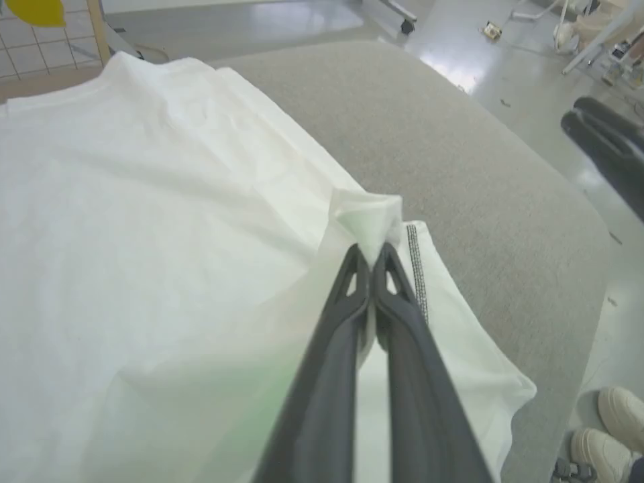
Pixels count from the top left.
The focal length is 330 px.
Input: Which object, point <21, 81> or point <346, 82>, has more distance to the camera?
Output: point <21, 81>
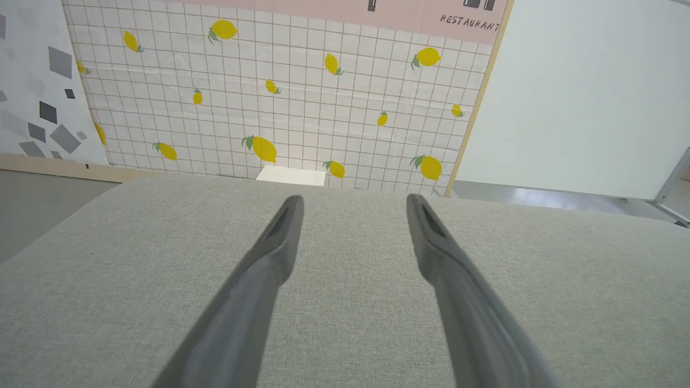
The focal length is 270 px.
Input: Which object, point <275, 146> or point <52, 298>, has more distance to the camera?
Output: point <275, 146>
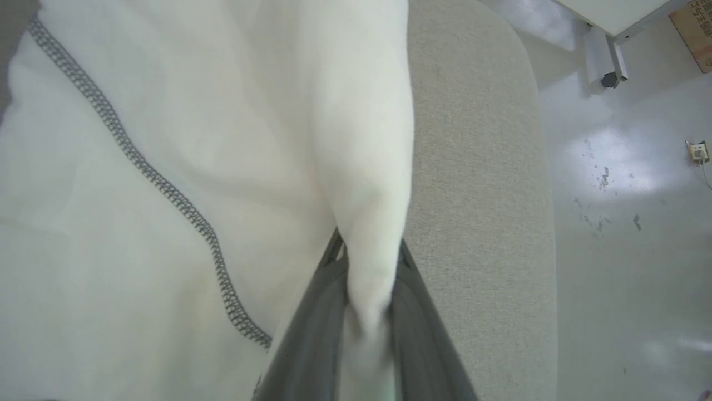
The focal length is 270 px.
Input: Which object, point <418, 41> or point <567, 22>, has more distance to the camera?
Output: point <567, 22>
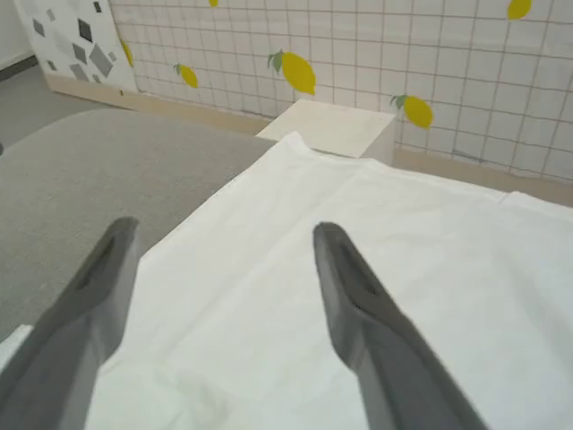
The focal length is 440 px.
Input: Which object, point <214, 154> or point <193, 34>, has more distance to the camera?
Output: point <193, 34>
